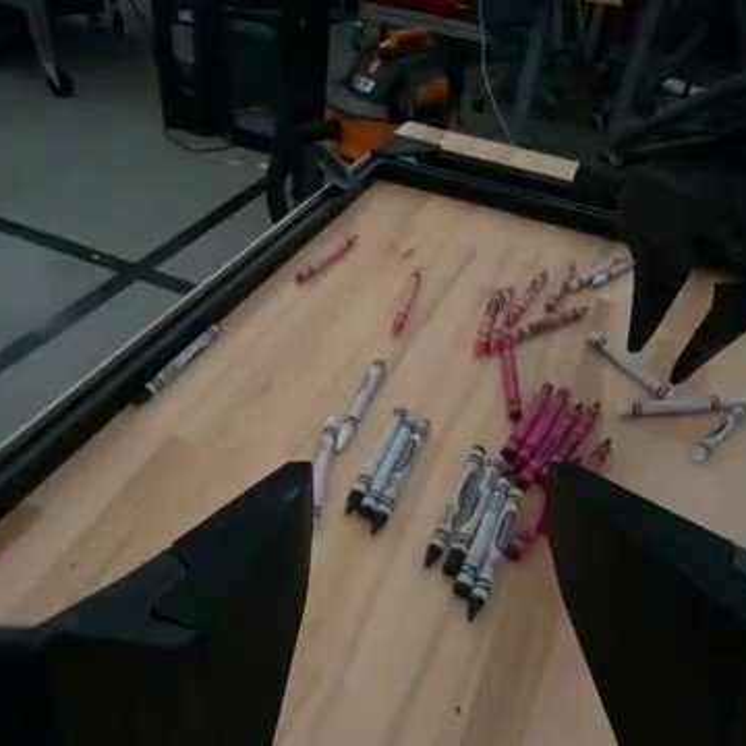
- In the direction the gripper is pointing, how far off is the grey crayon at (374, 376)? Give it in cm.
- 32.2 cm more.
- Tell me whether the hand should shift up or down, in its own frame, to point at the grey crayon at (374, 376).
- Shift down.
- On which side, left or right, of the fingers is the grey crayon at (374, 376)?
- Left.
